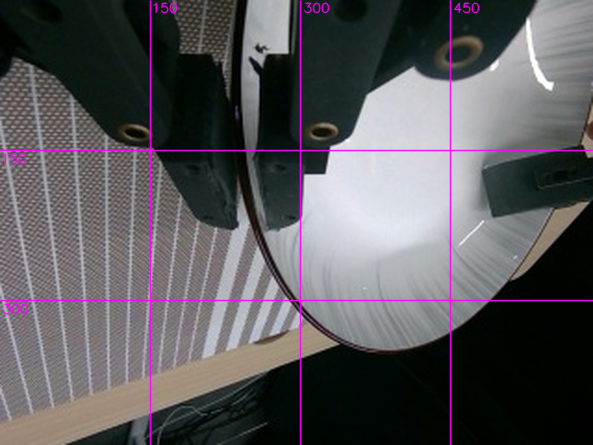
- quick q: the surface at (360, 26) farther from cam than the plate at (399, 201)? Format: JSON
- {"value": false}
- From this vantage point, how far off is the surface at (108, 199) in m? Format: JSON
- {"value_m": 0.201}
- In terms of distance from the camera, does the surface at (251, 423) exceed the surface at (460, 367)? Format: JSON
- {"value": true}
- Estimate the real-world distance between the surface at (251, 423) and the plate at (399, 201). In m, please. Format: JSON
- {"value_m": 2.227}
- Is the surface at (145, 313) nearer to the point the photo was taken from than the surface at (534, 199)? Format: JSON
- {"value": false}
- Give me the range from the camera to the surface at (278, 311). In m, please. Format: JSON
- {"value_m": 0.364}
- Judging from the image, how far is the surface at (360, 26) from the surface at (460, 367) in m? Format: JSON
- {"value_m": 1.719}
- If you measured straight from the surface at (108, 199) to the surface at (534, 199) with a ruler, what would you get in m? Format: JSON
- {"value_m": 0.201}
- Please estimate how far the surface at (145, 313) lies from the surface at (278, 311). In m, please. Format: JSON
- {"value_m": 0.127}
